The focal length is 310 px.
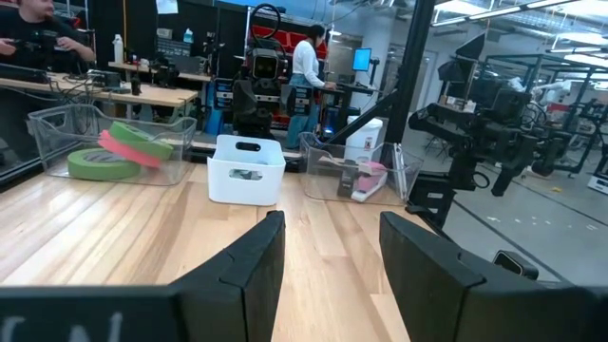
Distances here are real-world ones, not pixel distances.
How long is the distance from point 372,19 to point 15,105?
13.729 ft

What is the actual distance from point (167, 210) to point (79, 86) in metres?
1.855

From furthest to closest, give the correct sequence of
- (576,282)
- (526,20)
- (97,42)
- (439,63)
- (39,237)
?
1. (439,63)
2. (526,20)
3. (97,42)
4. (576,282)
5. (39,237)

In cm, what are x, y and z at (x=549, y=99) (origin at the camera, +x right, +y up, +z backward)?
(353.0, 108.4, -441.9)

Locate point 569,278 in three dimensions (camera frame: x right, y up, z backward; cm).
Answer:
(189.4, -75.6, -219.2)

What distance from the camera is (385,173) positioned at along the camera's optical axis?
640mm

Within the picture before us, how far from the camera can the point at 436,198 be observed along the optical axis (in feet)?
2.805

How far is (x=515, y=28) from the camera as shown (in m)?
4.350

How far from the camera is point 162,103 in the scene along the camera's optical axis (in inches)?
76.90

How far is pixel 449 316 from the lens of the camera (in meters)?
0.065

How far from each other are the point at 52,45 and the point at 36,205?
8.650ft

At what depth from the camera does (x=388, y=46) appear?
446.2 cm

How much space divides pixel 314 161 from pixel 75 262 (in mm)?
407

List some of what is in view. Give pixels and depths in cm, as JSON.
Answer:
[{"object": "small white bin", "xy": [245, 176], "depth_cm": 55.0}]

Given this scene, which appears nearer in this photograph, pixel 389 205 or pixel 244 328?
pixel 244 328

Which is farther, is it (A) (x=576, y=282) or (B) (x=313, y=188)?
(A) (x=576, y=282)

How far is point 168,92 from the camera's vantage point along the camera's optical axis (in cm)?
233.3

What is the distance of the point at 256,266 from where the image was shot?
6.7 centimetres
